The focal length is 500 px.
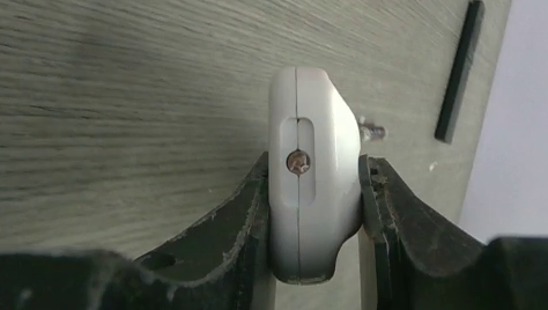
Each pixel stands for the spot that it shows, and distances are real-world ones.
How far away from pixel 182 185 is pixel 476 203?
708 millimetres

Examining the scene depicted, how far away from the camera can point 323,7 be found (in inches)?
9.19

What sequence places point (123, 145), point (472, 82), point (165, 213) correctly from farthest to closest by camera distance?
point (472, 82) > point (165, 213) > point (123, 145)

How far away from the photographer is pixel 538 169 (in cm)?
74.0

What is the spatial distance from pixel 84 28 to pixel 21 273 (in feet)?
0.36

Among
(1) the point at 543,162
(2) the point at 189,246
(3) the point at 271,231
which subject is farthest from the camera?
(1) the point at 543,162

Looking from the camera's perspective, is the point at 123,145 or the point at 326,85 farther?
the point at 123,145

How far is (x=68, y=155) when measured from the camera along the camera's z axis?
14.1cm

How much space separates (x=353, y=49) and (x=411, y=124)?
0.16 metres

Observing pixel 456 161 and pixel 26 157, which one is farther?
pixel 456 161

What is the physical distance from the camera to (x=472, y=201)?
0.79 metres

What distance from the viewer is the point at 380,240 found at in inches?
3.47

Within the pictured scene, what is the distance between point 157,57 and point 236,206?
0.07 meters

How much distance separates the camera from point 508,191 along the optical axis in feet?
2.50

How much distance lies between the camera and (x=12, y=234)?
134mm

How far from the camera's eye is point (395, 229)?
0.09 meters

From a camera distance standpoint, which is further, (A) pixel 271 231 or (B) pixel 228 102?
(B) pixel 228 102

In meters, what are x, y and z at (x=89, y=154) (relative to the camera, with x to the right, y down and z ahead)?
(-0.051, -0.001, 0.147)

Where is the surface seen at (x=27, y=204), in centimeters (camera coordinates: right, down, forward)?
(-6.1, 1.2, 13.5)

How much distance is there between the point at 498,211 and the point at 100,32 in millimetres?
763

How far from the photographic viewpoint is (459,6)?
45.0 centimetres

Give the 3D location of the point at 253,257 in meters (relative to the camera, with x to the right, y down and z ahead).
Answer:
(-0.003, 0.017, 0.085)
